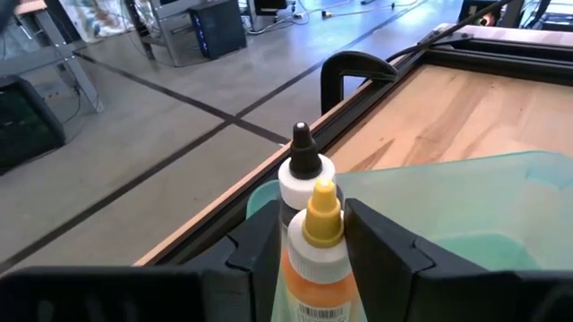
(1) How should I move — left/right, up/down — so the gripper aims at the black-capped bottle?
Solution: left by 5 millimetres / up by 15 millimetres
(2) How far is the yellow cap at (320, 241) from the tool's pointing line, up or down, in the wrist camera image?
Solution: down by 3 millimetres
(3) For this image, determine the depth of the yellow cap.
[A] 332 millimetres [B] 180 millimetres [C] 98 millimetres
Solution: C
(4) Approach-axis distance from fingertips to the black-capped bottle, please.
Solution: 18 millimetres
